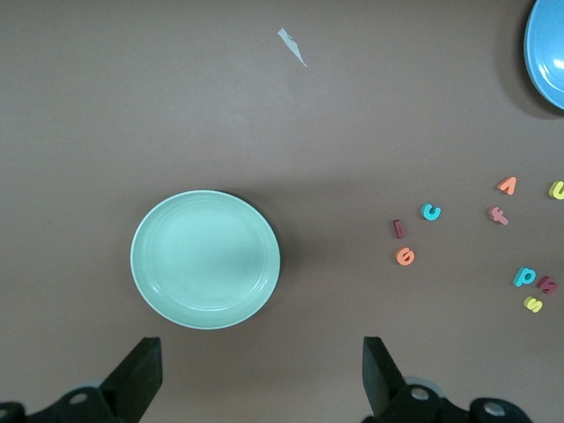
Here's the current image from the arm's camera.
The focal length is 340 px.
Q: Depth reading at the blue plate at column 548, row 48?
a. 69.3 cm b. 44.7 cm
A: b
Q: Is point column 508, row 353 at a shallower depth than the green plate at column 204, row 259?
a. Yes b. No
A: b
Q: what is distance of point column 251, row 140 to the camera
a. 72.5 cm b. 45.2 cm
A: b
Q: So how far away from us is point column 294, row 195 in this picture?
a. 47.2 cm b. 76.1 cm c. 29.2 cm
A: a
